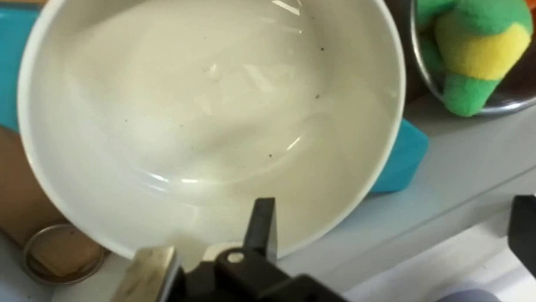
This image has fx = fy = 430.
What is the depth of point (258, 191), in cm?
20.1
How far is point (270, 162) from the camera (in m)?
0.210
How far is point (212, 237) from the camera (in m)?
0.176
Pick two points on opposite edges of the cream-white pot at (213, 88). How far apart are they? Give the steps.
True size ≈ 12.1 cm
Opposite edges: (17, 110), (402, 110)
Size in the image = 402 - 17 = 385 px
